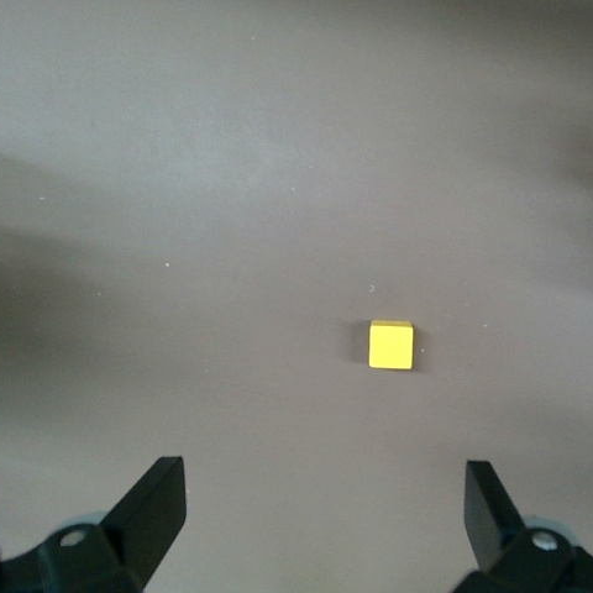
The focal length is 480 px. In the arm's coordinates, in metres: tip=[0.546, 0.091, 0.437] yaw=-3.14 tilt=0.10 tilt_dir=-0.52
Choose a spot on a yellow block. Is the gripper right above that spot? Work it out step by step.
Yellow block: pixel (389, 336)
Spot straight below the gripper: (379, 323)
Error right in the picture ≈ 0.013 m
Error up in the picture ≈ -0.014 m
Picture right, in the arm's axes = (cos(yaw), sin(yaw)) = (cos(-3.14), sin(-3.14)) = (-1.000, -0.002)
Picture up, in the arm's axes = (-sin(yaw), cos(yaw)) = (0.002, -1.000)
Move = error right × picture right + error up × picture up = 0.013 × (-1.000, -0.002) + (-0.014) × (0.002, -1.000) = (-0.013, 0.014) m
Target = tip + move = (0.546, 0.091) + (-0.013, 0.014) = (0.533, 0.105) m
Length of the move = √((-0.013)² + 0.014²) = 0.019 m
Lined up (within 0.02 m)? 0.019 < 0.02, so yes
